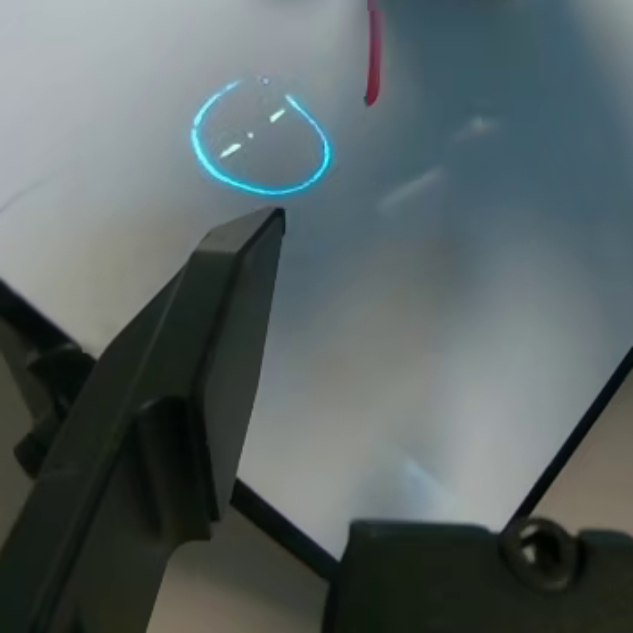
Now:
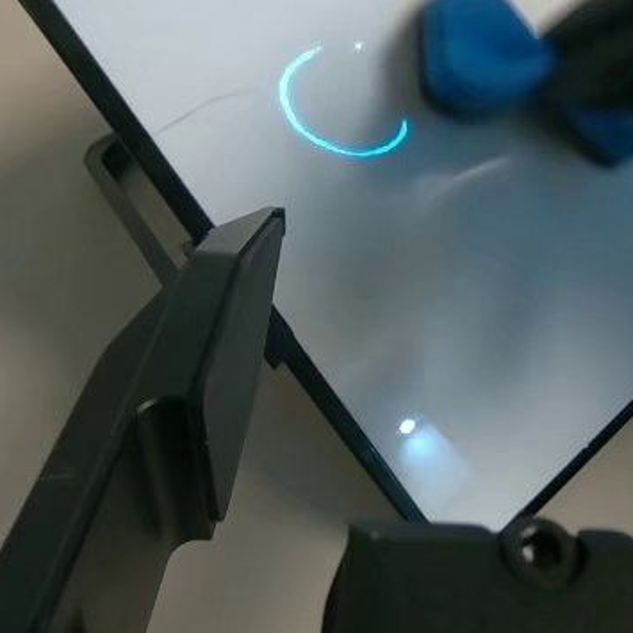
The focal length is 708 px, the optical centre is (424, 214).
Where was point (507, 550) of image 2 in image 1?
on the gripper
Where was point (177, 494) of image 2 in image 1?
on the gripper
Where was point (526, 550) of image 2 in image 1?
on the gripper
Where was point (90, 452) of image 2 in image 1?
on the gripper
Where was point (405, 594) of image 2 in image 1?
on the gripper
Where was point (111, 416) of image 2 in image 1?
on the gripper
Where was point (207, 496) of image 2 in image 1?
on the gripper
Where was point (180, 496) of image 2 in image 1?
on the gripper
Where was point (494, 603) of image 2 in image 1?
on the gripper
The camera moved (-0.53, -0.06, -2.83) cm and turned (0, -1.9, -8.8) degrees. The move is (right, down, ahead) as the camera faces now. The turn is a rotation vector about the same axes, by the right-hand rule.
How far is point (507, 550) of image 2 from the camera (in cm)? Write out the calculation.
Match in image 1: it moves with the camera, so can't triangulate
Depth by eye ~ 5.9 cm
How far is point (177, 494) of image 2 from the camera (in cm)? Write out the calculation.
Match in image 1: it moves with the camera, so can't triangulate
Depth by eye ~ 8.4 cm
